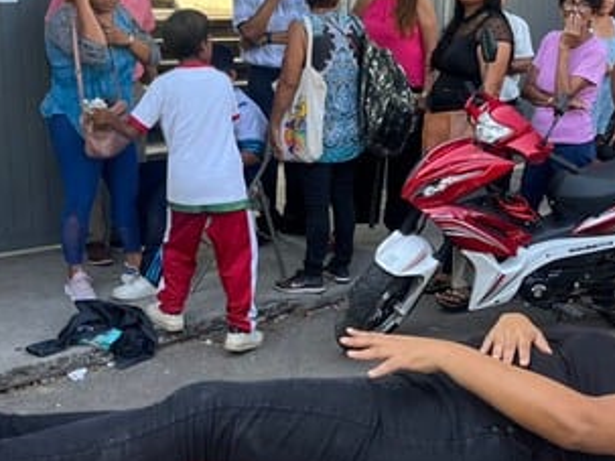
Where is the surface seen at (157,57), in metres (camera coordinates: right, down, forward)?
(-0.81, -0.93, 5.48)

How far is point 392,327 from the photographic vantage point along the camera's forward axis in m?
4.74

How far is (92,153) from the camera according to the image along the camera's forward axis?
197 inches

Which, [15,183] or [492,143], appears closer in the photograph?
[492,143]

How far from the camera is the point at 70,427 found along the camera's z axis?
7.20 feet

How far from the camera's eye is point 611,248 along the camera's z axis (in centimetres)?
487

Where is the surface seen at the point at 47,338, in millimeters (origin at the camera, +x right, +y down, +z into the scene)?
(-1198, 498, 4737)

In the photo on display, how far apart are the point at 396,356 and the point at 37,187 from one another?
4.17 m

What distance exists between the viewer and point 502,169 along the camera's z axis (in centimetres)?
463

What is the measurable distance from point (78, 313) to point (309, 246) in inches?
53.8

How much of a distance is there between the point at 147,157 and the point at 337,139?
119cm

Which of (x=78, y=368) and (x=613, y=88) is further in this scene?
(x=613, y=88)

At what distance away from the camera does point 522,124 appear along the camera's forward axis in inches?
185

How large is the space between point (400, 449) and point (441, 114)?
367 centimetres

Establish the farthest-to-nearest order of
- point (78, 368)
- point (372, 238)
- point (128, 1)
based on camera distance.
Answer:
point (372, 238), point (128, 1), point (78, 368)

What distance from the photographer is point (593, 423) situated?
208 centimetres

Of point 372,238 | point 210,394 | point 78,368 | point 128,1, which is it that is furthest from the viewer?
point 372,238

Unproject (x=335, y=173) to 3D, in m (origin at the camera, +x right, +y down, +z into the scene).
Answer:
(0.16, -0.31, 5.52)

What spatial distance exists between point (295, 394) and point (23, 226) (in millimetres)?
4034

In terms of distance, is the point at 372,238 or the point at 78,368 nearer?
the point at 78,368

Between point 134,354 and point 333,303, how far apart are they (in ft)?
4.12

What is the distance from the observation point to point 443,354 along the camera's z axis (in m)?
2.16

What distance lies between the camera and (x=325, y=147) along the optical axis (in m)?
5.32
